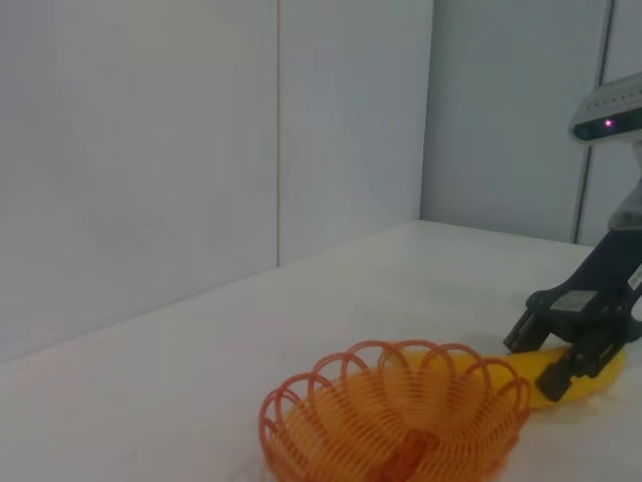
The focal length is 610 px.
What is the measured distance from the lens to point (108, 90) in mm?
489

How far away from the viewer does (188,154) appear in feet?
1.870

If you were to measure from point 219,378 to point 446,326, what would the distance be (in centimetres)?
21.8

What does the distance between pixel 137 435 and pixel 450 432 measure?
0.191 metres

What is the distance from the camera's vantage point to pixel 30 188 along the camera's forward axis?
1.495 feet

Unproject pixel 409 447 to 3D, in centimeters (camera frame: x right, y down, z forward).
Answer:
(5.4, 11.5, 34.8)

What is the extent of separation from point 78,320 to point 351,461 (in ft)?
0.947

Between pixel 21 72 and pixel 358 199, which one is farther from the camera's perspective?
pixel 358 199

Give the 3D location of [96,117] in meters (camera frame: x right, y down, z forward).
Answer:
(-0.172, -0.099, 0.487)

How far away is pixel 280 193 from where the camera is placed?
2.267 ft

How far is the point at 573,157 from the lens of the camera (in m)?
0.853

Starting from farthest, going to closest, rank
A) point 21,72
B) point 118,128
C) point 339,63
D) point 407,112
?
1. point 407,112
2. point 339,63
3. point 118,128
4. point 21,72

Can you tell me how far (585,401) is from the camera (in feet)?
1.419

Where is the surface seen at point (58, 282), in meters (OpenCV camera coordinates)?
(-0.204, 0.031, 0.493)

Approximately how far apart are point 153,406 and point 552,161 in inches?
26.52

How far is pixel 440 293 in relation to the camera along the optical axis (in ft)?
2.110

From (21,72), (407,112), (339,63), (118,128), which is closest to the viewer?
(21,72)

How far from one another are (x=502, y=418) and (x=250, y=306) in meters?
0.302

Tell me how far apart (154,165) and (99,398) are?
0.691ft

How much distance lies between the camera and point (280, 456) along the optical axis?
319mm

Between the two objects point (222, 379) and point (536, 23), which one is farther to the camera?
point (536, 23)

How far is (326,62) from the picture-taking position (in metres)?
0.711
